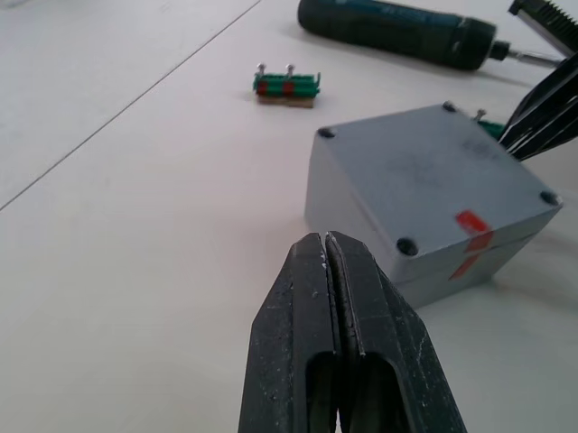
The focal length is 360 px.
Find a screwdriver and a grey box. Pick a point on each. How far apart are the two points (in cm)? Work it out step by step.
Screwdriver: pixel (448, 40), depth ≈ 28.7 cm
Grey box: pixel (420, 179), depth ≈ 14.3 cm
Gap across the image ≈ 15.1 cm
Depth gap = 28.7 - 14.3 = 14.4 cm
Straight-line distance = √(gap across the image² + depth gap²) = √(15.1² + 14.4²) = 20.9 cm
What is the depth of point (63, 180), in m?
0.203
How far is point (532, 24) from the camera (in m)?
0.193
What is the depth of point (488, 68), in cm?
31.3
